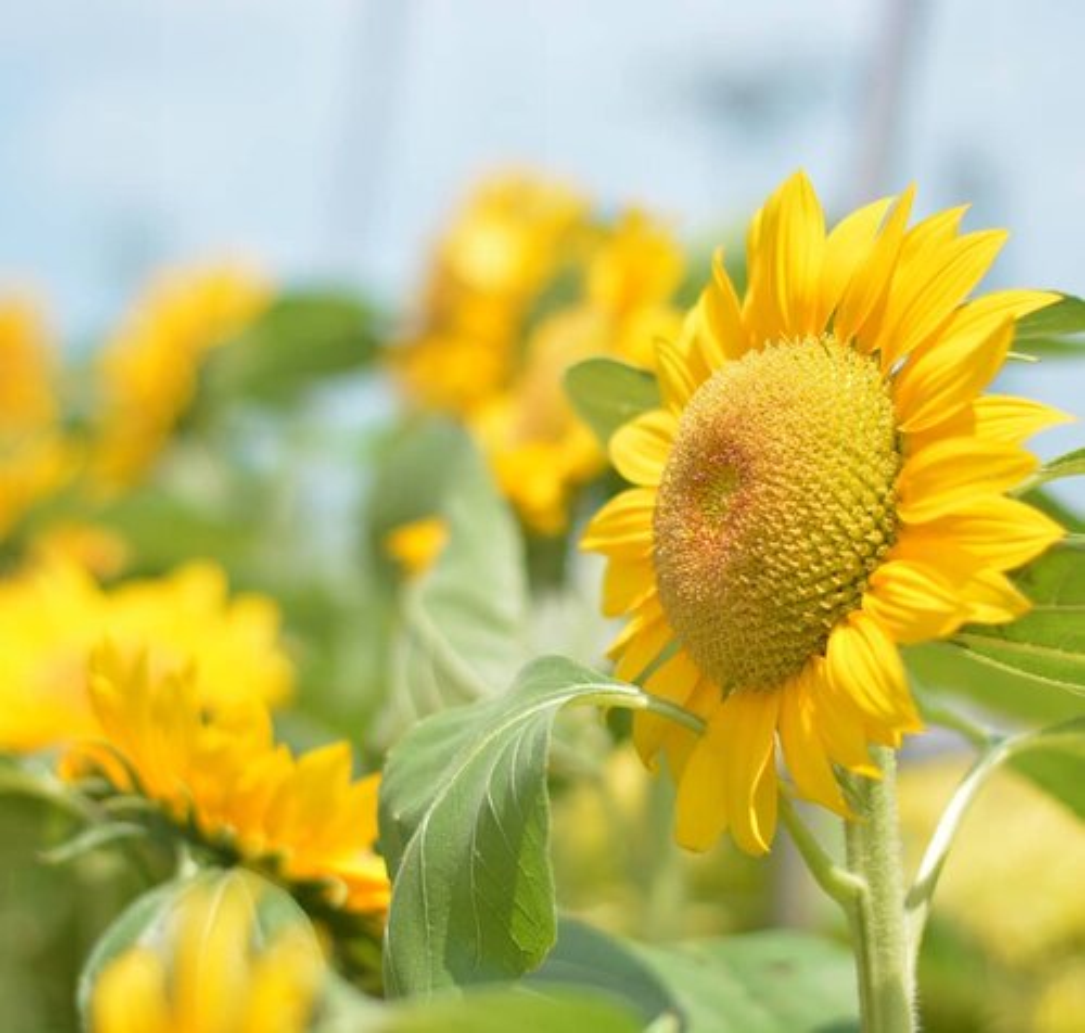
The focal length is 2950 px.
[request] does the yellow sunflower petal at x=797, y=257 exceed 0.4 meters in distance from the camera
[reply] yes
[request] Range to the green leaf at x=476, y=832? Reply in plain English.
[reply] Looking through the camera, the green leaf at x=476, y=832 is about 65.2 centimeters away.
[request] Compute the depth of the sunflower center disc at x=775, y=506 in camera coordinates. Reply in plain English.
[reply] The sunflower center disc at x=775, y=506 sits 67.7 centimeters from the camera.
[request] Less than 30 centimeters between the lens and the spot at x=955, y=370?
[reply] no
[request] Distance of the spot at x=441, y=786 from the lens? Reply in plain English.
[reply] In camera coordinates, the spot at x=441, y=786 has a depth of 66.4 centimeters.
